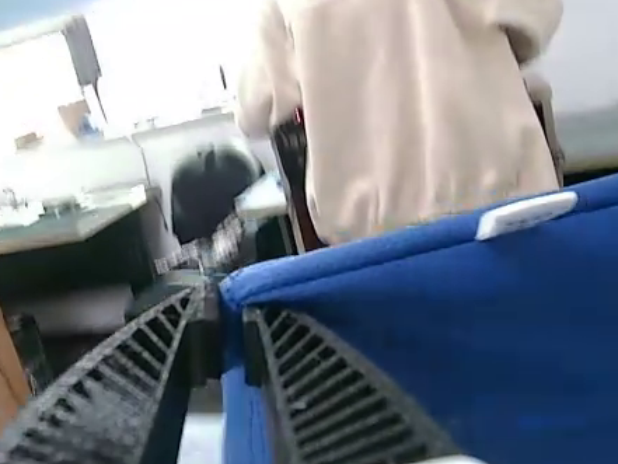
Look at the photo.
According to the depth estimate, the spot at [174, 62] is 224 centimeters from the camera.
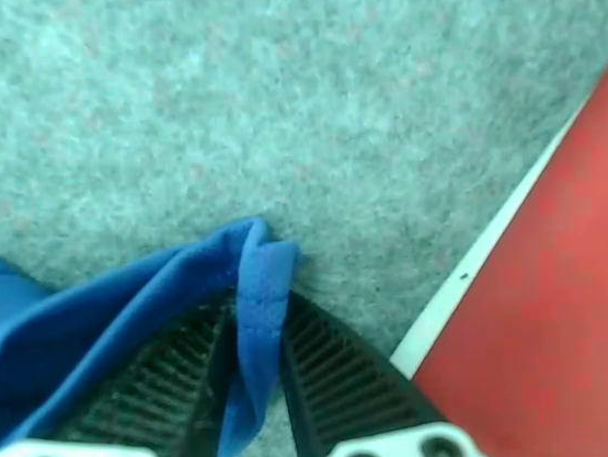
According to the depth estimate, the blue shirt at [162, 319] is 11 centimeters from the camera.
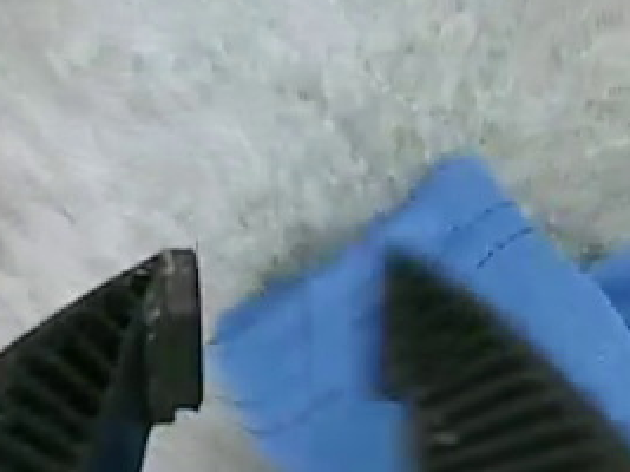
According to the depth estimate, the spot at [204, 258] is 20 centimeters from the camera.
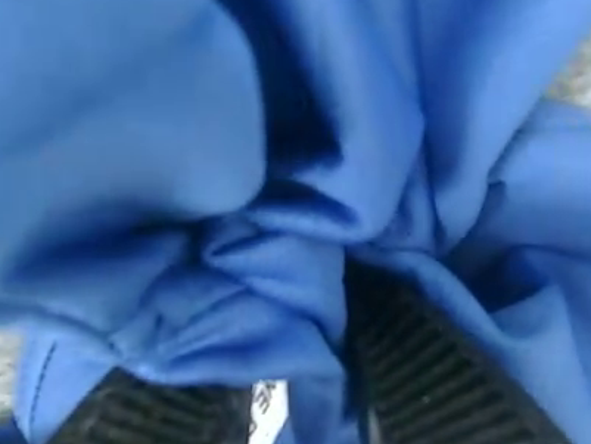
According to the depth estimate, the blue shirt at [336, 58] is 9 centimeters from the camera.
